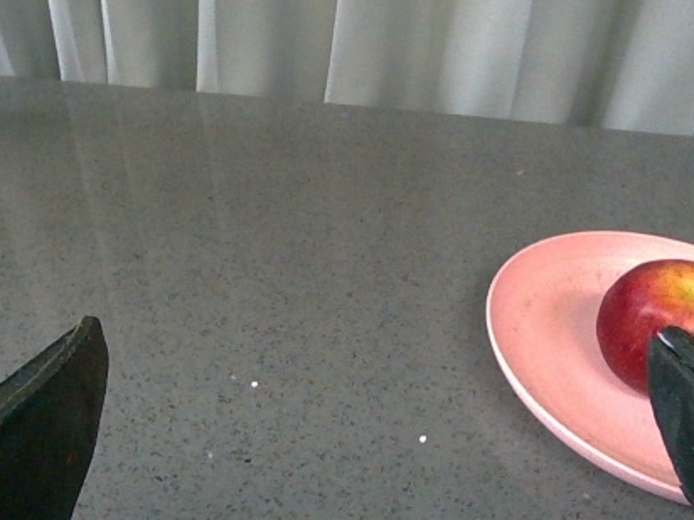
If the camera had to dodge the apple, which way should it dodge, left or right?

left

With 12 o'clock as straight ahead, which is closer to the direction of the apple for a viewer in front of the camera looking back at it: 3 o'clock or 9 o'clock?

9 o'clock

